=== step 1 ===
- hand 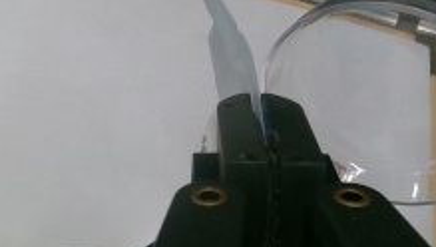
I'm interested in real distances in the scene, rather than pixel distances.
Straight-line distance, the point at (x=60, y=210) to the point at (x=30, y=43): 0.121 metres.
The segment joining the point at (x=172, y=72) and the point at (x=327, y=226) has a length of 0.245 metres.
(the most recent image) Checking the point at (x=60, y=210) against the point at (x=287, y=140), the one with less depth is the point at (x=287, y=140).
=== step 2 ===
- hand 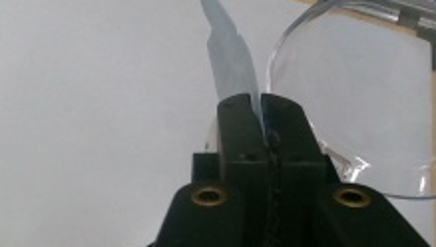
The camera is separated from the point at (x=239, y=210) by 0.074 metres.
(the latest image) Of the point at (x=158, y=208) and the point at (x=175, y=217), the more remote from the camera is the point at (x=158, y=208).
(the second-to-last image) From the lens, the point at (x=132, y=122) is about 0.285 metres away.
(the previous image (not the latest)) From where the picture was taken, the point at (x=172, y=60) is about 0.312 metres away.
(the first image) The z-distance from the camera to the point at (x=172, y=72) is 0.307 metres.
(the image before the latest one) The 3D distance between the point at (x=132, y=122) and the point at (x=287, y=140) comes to 0.202 metres.
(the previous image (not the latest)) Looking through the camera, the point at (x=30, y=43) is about 0.299 metres away.
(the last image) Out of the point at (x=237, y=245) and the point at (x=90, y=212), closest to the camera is the point at (x=237, y=245).
